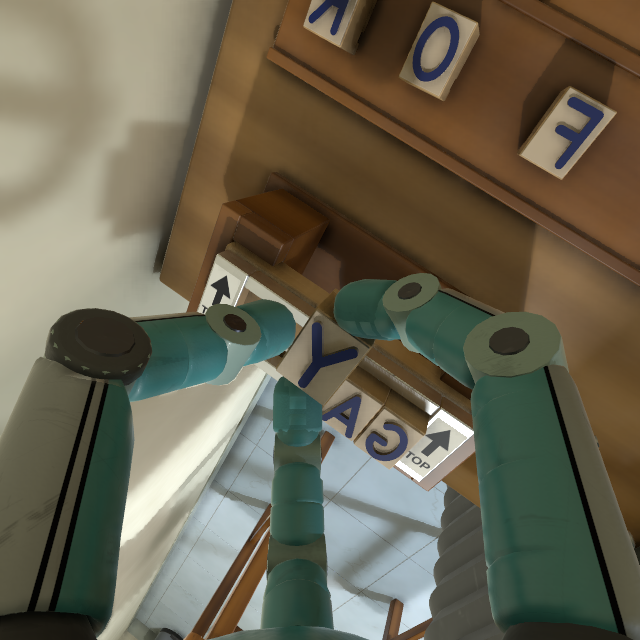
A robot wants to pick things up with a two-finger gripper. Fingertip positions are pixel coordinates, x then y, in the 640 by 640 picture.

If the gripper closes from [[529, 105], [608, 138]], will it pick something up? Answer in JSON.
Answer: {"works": true}

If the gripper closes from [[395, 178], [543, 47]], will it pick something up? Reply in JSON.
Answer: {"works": false, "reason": "misses"}

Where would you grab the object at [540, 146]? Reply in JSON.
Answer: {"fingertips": [[516, 110], [603, 159]]}

